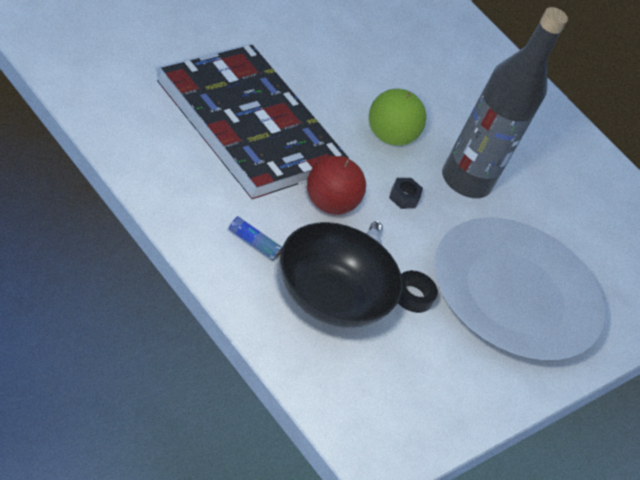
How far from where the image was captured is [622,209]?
2198 millimetres

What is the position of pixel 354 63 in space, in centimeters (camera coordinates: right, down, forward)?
(5.0, -25.6, 222.9)

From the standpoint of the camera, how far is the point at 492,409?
186.5cm

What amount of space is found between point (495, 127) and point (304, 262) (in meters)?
0.323

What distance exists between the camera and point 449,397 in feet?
6.090

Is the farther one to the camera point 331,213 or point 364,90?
point 364,90

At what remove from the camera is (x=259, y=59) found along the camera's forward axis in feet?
6.986

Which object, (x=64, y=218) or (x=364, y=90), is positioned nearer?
(x=364, y=90)

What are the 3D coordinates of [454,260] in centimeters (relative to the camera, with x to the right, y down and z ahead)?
(17.5, 2.7, 200.2)

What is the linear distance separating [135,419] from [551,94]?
1.024 metres

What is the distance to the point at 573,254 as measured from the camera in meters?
2.073

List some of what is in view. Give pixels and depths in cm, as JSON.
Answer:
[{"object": "bowl", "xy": [340, 274], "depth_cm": 193.0}]

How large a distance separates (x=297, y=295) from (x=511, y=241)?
377mm

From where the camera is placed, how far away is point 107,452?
2.774m

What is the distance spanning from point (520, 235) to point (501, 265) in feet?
0.205

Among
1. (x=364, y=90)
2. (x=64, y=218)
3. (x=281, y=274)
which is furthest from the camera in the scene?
(x=64, y=218)

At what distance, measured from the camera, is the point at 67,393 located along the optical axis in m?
2.833

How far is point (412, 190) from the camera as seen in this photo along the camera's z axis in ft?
6.787
